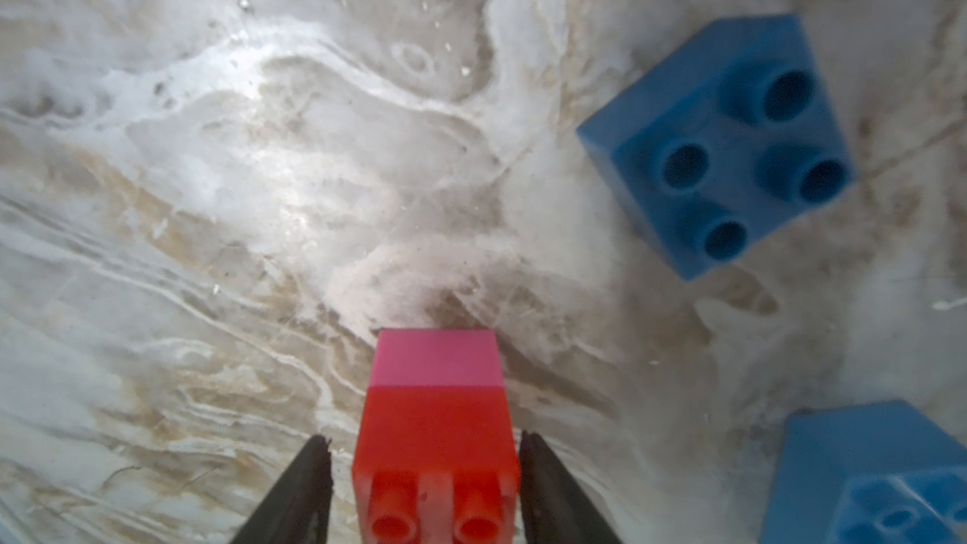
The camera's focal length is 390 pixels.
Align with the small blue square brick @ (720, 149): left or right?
Relative to my fingers, the small blue square brick @ (720, 149) is on my right.

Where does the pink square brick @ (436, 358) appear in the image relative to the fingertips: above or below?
The pink square brick @ (436, 358) appears above the fingertips in the image.

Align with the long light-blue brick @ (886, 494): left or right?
Relative to my fingers, the long light-blue brick @ (886, 494) is on my right.

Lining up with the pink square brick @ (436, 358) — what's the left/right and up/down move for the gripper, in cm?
Aligning the claw with the pink square brick @ (436, 358) in the gripper's frame takes 0.2 cm to the right and 1.9 cm up.

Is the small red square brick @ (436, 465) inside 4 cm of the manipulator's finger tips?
Yes

